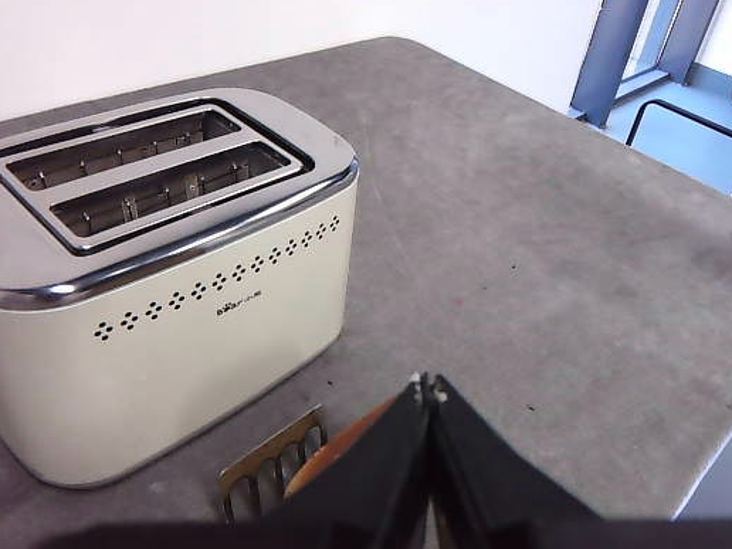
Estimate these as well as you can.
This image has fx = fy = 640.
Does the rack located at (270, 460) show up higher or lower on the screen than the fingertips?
In the 2D image, the rack located at (270, 460) appears lower than the fingertips.
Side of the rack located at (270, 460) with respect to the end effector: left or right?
Looks like left.
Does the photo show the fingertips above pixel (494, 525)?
Yes.
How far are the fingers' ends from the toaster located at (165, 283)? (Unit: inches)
The gap is 9.9 inches.
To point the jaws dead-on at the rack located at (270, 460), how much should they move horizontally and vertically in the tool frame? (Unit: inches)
Go 4.1 inches left and 7.6 inches down.
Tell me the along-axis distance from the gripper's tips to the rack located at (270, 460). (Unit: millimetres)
235 millimetres in the pointing direction.
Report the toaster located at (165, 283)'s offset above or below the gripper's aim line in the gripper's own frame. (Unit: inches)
It's 2.2 inches down.
